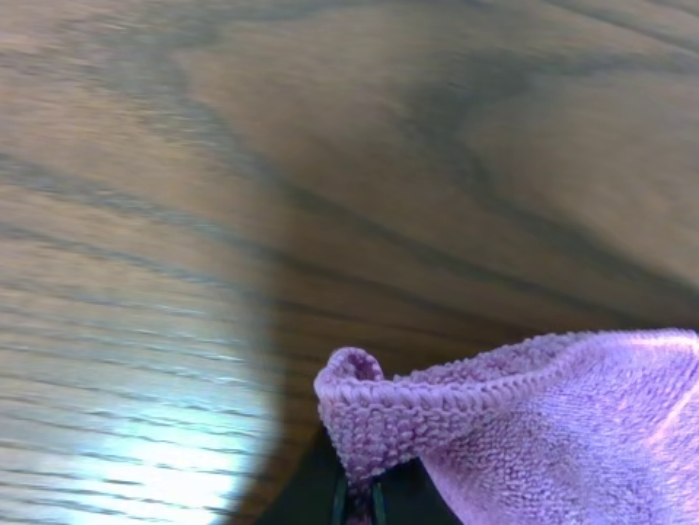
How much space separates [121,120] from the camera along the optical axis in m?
0.134

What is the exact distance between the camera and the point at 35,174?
0.435ft

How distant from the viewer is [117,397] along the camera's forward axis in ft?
0.437

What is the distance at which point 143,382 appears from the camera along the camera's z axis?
0.134m

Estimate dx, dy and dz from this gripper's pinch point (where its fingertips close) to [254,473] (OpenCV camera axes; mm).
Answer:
(-28, 27, 41)

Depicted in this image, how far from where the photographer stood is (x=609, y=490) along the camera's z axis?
0.142 m

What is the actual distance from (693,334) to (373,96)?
0.122m

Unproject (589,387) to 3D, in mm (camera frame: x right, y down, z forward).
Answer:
(70, 37, 137)

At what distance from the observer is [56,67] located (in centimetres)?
13.3

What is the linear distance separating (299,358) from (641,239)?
0.365 feet

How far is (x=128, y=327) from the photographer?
0.134 metres

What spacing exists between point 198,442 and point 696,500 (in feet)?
0.509

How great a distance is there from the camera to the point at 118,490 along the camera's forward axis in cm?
13.3

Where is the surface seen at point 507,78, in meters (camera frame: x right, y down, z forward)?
(0.048, -0.056, 0.143)

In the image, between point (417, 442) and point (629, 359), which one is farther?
point (629, 359)

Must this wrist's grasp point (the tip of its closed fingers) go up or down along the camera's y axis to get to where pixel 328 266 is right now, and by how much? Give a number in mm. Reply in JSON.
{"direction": "up", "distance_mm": 33}

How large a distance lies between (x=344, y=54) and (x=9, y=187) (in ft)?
0.334

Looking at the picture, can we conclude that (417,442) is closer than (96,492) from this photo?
Yes

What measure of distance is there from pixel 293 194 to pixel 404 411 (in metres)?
0.079

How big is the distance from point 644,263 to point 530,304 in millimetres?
39

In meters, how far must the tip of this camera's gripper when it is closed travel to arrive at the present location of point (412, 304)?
0.053

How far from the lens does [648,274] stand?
14.5 centimetres

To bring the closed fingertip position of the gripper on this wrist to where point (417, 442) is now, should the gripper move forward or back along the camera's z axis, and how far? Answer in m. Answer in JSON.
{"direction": "back", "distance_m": 0.018}

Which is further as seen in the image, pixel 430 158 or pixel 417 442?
pixel 430 158

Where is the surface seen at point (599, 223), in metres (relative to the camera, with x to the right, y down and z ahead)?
(0.077, -0.012, 0.144)
